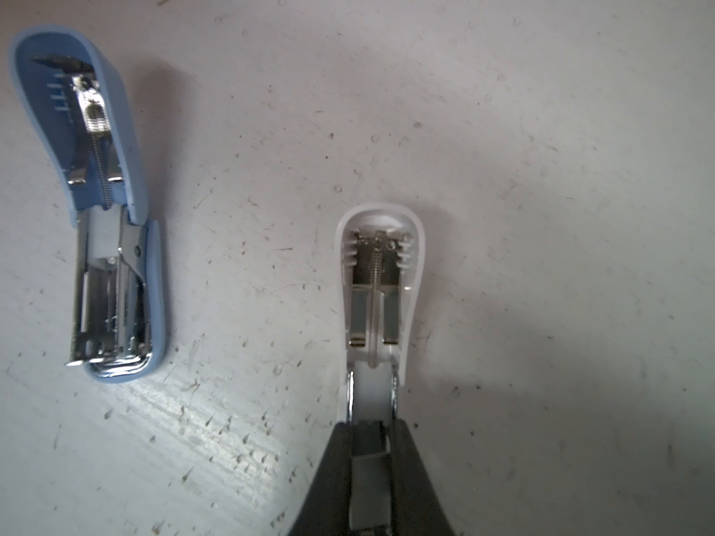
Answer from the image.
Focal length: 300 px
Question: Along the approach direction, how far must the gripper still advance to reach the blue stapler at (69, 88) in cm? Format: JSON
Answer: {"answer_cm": 6.0}

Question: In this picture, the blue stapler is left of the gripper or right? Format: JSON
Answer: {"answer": "left"}

